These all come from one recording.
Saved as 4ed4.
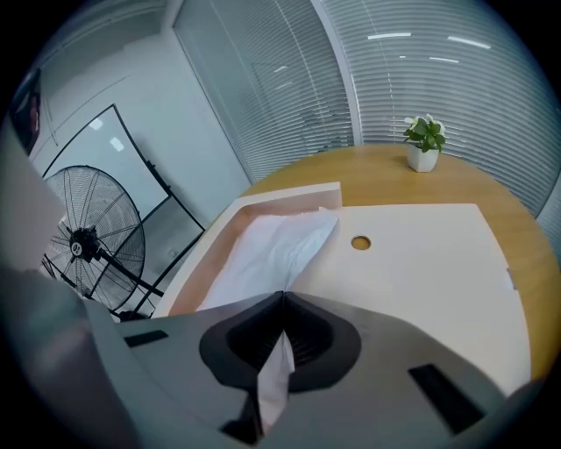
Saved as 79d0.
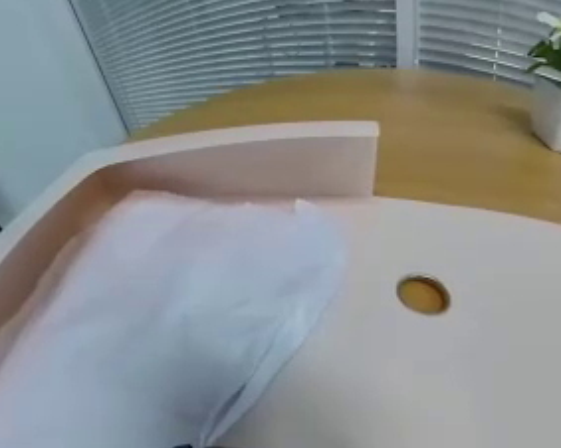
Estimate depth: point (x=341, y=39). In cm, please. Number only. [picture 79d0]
61.1
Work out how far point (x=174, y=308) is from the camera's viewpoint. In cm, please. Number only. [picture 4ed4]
14.1
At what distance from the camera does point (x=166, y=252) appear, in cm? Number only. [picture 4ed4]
111.4
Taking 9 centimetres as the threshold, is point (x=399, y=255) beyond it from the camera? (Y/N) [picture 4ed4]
Y
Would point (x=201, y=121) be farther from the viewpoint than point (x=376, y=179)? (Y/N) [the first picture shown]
Y
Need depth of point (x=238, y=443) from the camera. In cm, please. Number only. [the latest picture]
10.4
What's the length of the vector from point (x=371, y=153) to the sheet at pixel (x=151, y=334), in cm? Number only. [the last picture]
16.0
